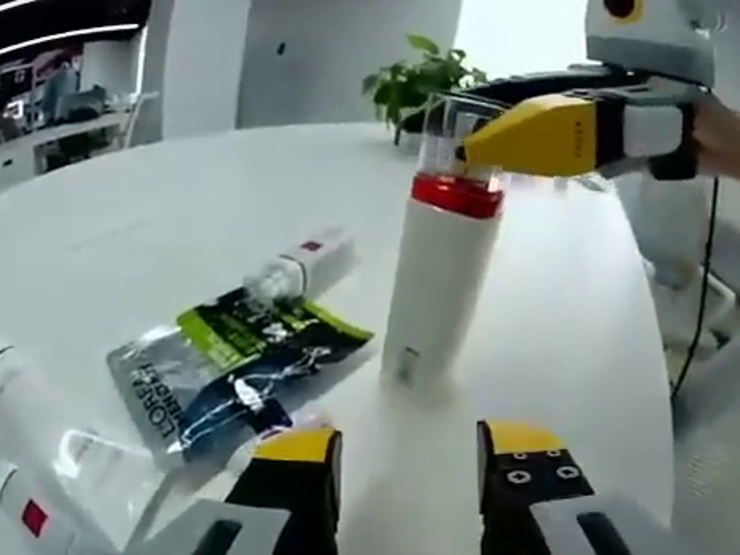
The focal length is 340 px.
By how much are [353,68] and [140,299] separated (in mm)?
2768

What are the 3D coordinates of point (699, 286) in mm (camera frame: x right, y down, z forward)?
(1495, 57, 1007)

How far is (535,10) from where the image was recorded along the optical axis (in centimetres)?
155.5

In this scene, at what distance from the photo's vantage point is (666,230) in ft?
3.389

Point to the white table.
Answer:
(95,254)

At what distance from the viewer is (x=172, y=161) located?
614 mm

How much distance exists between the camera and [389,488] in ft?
0.471

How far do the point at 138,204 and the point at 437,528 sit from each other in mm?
512

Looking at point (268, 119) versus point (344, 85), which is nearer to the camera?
point (344, 85)

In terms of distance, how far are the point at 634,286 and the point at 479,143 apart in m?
0.419

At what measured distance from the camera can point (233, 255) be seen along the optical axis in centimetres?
31.4

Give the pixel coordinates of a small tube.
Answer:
(294, 268)

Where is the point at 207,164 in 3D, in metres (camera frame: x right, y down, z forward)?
(-0.331, -0.222, 0.603)

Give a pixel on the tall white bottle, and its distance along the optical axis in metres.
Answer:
(434, 284), 0.146 metres

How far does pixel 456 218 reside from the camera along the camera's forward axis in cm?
12.9

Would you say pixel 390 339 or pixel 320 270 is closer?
pixel 390 339

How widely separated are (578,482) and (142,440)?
0.643 ft

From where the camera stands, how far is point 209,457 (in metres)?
0.142

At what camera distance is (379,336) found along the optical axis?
0.793 feet

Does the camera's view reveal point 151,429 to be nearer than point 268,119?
Yes
